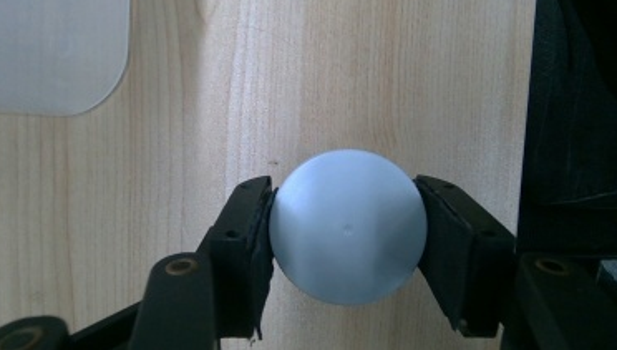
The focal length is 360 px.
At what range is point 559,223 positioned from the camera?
0.263m

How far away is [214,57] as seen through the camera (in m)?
0.143

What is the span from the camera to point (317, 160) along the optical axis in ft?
0.281

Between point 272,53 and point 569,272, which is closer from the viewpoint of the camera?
point 569,272

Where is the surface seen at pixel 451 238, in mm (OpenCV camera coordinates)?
(31, 14, 78)

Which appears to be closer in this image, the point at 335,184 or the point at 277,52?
the point at 335,184

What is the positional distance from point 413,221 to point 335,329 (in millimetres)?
82

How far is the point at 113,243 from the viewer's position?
14.8cm

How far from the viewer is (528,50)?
0.140m

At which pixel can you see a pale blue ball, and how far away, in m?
(347, 226), 0.084 m

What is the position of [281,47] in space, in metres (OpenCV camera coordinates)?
(-0.011, -0.050, 0.142)

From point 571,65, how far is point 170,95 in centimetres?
22.7

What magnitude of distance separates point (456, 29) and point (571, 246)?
21.6cm

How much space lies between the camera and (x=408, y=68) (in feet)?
0.464

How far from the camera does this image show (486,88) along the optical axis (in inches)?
5.56

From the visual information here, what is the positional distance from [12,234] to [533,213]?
309mm

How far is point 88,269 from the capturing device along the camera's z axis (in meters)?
0.148

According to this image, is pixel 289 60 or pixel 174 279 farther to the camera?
pixel 289 60
